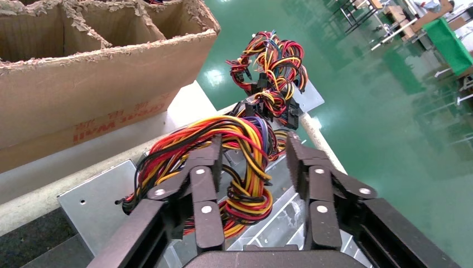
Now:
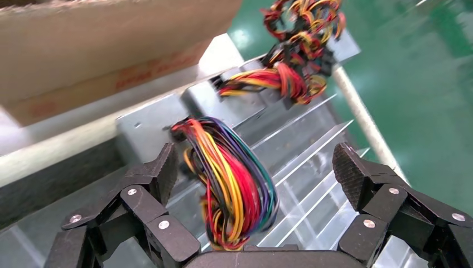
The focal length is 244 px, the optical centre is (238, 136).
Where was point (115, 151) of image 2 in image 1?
[62, 218]
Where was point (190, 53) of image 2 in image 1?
[157, 102]
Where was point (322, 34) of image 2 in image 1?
[286, 90]
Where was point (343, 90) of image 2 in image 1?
[312, 135]
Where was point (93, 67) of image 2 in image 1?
[43, 124]
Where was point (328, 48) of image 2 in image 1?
[293, 101]
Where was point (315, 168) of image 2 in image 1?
[290, 217]
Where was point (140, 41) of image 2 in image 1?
[99, 96]
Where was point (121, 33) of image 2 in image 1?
[76, 90]
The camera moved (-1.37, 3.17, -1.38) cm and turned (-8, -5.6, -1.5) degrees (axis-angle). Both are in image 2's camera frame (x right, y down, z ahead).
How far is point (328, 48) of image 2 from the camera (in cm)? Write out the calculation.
Match in image 1: (293, 101)
Lens distortion: small
Without the rotation = (293, 101) rotated by (8, 5.6, 1.5) degrees = (322, 66)
Parallax in y = 66 − 48 = 18 px
Pixels from centre = 66 − 136 = -70 px
Depth = (focal length × move down − pixels from centre × move ahead) ÷ parallax = (244 × 3.17 − (-70) × (-1.38)) ÷ 18 = (773.48 − 96.6) ÷ 18 = 676.88 ÷ 18 = 37.6 cm
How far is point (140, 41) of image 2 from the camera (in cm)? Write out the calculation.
Match in image 1: (99, 96)
Lens distortion: small
Without the rotation = (99, 96) rotated by (8, 5.6, 1.5) degrees = (127, 60)
Parallax in y = 60 − 41 = 19 px
Pixels from centre = 60 − 136 = -76 px
Depth = (focal length × move down − pixels from centre × move ahead) ÷ parallax = (244 × 3.17 − (-76) × (-1.38)) ÷ 19 = (773.48 − 104.88) ÷ 19 = 668.6 ÷ 19 = 35.2 cm
